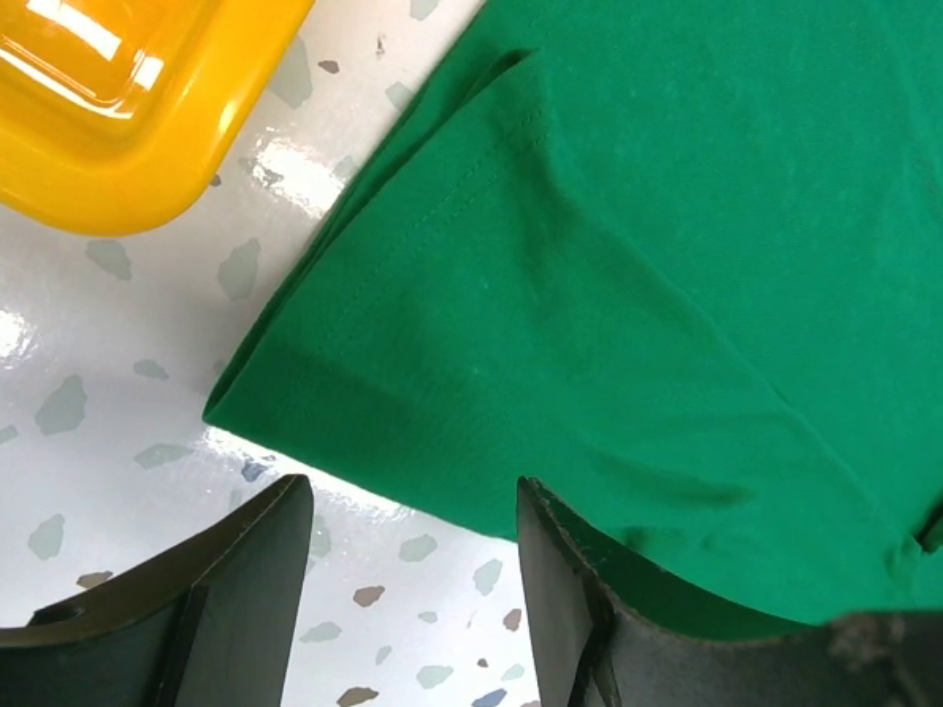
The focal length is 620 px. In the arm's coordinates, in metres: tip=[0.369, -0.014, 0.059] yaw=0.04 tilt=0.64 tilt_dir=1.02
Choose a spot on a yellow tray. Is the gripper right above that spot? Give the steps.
Yellow tray: at (92, 114)
Going straight down, the gripper lands at: (359, 420)
Gap right in the image ~ -0.060 m
Gap up in the image ~ 0.083 m
Image right, in the arm's axes = (cos(yaw), sin(yaw)) = (cos(0.04), sin(0.04)) = (0.999, 0.040)
Image up, in the arm's axes = (-sin(yaw), cos(yaw)) = (-0.040, 0.999)
Move = gap right * image right + gap up * image up = -0.060 * (0.999, 0.040) + 0.083 * (-0.040, 0.999) = (-0.063, 0.081) m
New position = tip + move = (0.369, -0.014) + (-0.063, 0.081) = (0.306, 0.067) m
Distance to move = sqrt((-0.063)**2 + 0.081**2) = 0.103 m
Lined up (within 0.02 m)? 0.103 >= 0.02, so no
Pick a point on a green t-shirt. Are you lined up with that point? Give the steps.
Green t-shirt: at (631, 268)
Going straight down, the gripper lands at: (359, 420)
Gap right in the image ~ 0.091 m
Gap up in the image ~ 0.043 m
Image right, in the arm's axes = (cos(yaw), sin(yaw)) = (cos(0.04), sin(0.04)) = (0.999, 0.040)
Image up, in the arm's axes = (-sin(yaw), cos(yaw)) = (-0.040, 0.999)
Move = gap right * image right + gap up * image up = 0.091 * (0.999, 0.040) + 0.043 * (-0.040, 0.999) = (0.089, 0.047) m
New position = tip + move = (0.369, -0.014) + (0.089, 0.047) = (0.458, 0.033) m
Distance to move = sqrt(0.089**2 + 0.047**2) = 0.101 m
Lined up (within 0.02 m)? 0.101 >= 0.02, so no
